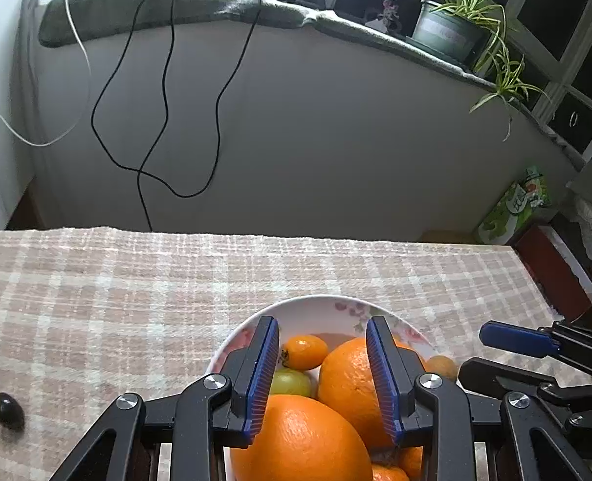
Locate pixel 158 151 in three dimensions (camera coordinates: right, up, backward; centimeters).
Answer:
(-23.1, 14.7, -44.9)

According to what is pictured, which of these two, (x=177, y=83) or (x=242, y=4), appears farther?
(x=177, y=83)

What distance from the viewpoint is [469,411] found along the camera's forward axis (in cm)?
5.8

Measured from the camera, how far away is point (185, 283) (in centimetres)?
22.7

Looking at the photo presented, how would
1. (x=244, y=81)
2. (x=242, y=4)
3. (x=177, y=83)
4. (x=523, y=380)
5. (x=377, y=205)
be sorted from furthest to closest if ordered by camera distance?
(x=377, y=205), (x=244, y=81), (x=177, y=83), (x=242, y=4), (x=523, y=380)

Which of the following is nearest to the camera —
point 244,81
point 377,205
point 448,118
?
point 244,81

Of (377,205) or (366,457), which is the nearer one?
(366,457)

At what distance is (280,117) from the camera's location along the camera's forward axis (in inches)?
18.68

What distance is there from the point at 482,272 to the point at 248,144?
422 millimetres

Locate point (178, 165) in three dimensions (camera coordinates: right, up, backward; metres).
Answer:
(-0.207, 0.129, -0.485)

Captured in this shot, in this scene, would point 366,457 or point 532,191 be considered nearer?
point 366,457

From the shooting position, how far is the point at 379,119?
20.08 inches

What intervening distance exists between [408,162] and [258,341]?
0.596 m

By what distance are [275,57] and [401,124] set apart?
0.275 metres

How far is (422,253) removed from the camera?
334mm

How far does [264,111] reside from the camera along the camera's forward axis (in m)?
0.460

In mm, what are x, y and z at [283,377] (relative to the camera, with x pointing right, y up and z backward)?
(-9, -82, -167)

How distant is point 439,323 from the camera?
0.263 meters

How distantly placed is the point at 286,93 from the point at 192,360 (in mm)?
412

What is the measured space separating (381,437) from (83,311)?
0.218 metres

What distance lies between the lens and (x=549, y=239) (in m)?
0.643

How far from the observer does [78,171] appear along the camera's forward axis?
0.428 metres

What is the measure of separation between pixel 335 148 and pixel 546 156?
0.703 meters
